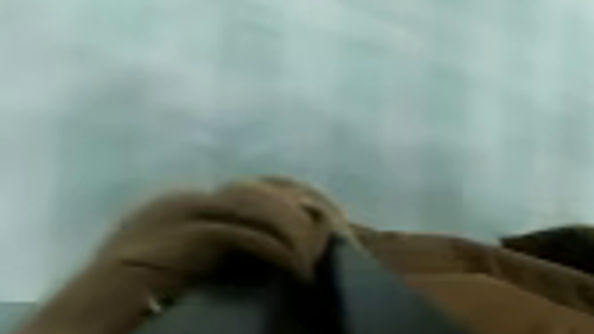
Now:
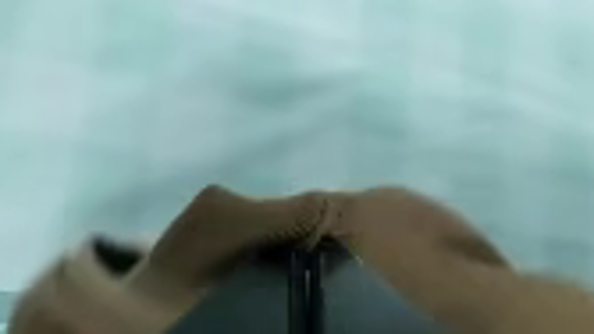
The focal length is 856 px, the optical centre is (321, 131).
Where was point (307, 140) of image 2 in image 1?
[161, 79]
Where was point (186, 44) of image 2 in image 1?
out of view
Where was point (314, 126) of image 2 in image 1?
[169, 62]
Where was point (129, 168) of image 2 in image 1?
out of view
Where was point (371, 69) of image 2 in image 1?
out of view
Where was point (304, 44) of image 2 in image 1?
out of view
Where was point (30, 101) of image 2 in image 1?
out of view
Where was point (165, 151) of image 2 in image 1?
out of view
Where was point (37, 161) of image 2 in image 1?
out of view
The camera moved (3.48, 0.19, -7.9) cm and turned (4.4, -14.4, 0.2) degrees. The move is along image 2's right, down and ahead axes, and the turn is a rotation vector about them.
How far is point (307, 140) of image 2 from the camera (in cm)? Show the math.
Same point in image 1: (161, 79)
Lens distortion: small
Without the rotation = (161, 79) rotated by (-4.4, 14.4, -0.2) degrees = (378, 146)
Disparity in x = 378 - 307 = 71 px
Pixels from centre = 378 - 321 = 57 px
Depth = (focal length * move right - pixels from centre * move ahead) / disparity = (856 * 3.48 - 57 * (-7.9)) / 71 = (2978.88 - (-450.3)) / 71 = 3429.18 / 71 = 48.3 cm
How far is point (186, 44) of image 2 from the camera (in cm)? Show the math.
Same point in image 1: out of view, so can't triangulate
Depth by eye ~ 46.0 cm
